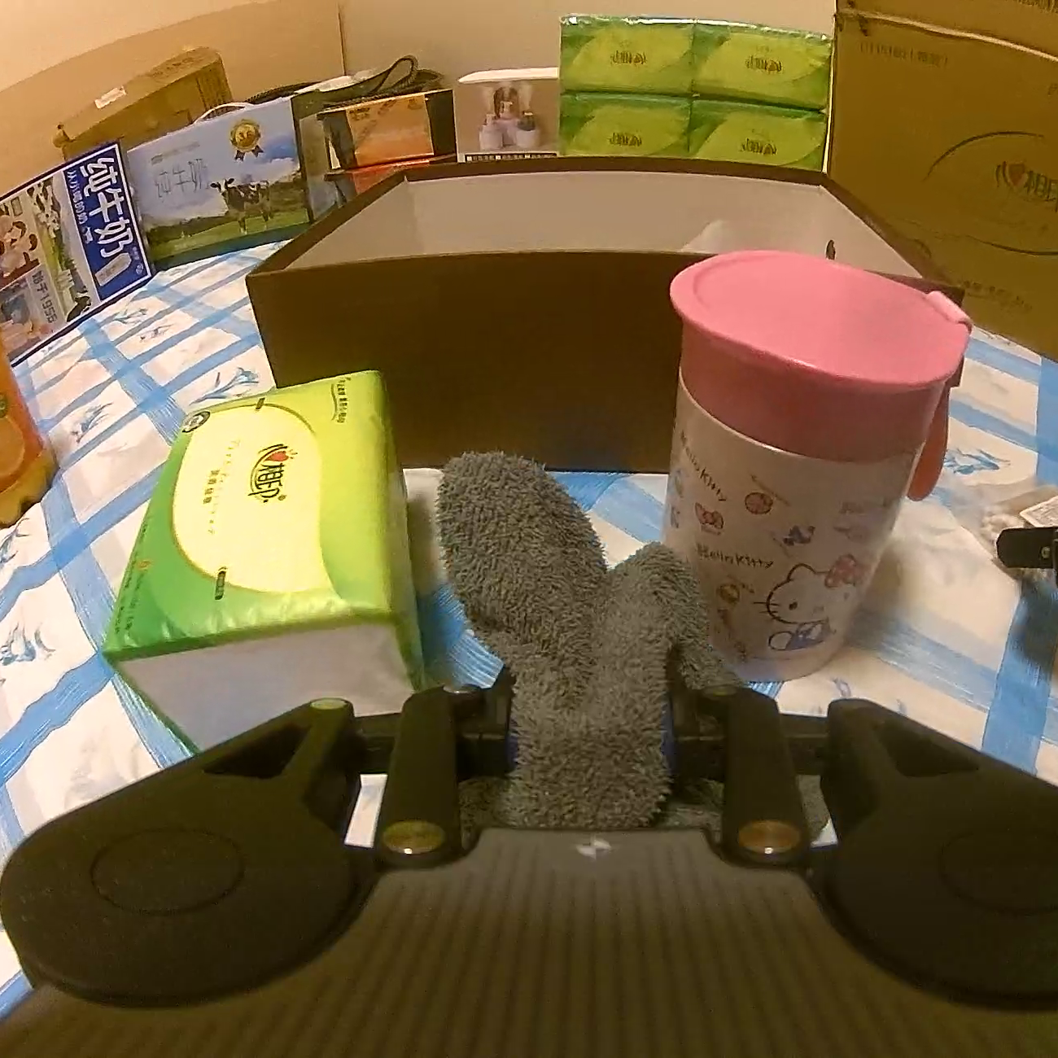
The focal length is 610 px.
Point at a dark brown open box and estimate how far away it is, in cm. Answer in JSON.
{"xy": [479, 326], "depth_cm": 25.5}
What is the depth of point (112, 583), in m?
0.254
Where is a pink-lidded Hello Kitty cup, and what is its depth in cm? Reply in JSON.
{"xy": [805, 481], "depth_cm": 16.1}
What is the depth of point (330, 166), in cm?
67.0
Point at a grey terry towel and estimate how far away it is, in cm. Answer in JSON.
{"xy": [565, 619], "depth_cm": 13.2}
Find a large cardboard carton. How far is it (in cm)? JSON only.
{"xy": [1057, 188], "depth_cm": 33.8}
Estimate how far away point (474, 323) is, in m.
0.255
